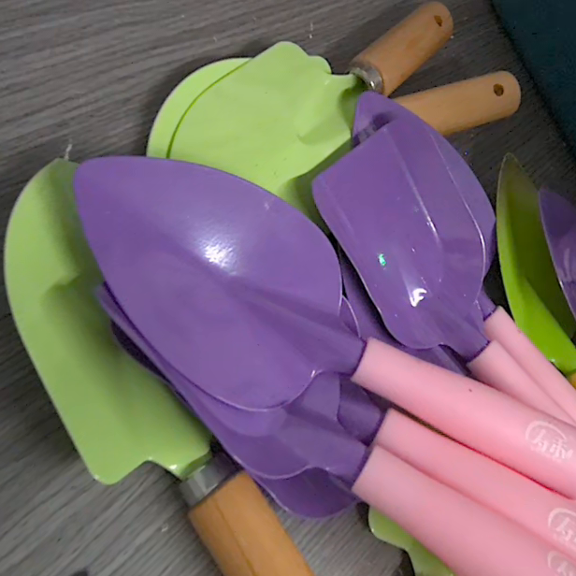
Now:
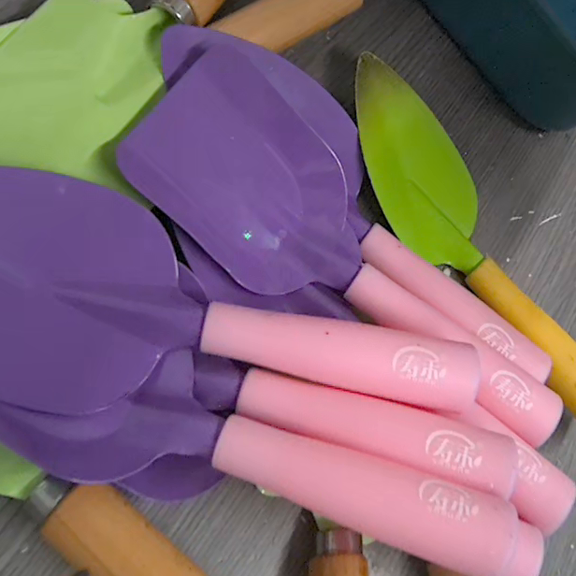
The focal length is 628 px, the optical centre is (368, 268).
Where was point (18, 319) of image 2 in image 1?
[214, 308]
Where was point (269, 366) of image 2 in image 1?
[409, 409]
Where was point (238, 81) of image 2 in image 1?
[415, 150]
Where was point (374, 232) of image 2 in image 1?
[498, 313]
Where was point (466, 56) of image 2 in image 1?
out of view
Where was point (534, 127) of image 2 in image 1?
out of view
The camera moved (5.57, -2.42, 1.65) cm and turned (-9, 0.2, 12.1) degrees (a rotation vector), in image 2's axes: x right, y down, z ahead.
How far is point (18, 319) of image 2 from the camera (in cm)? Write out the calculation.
In image 1: (214, 308)
Lens distortion: small
With the camera's turn undone = (214, 308) rotated by (9, -0.2, -12.1) degrees = (213, 242)
Disparity in x = 213 - 18 = 195 px
Pixels from centre = 213 - 368 = -155 px
Depth = (focal length * move right - pixels from centre * move ahead) / disparity = (628 * 5.57 - (-155) * 1.65) / 195 = (3497.96 - (-255.75)) / 195 = 3753.71 / 195 = 19.2 cm
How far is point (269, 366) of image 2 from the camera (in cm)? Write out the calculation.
In image 1: (409, 409)
Lens distortion: small, but non-square pixels can throw off triangulation
Depth by eye ≈ 22.1 cm
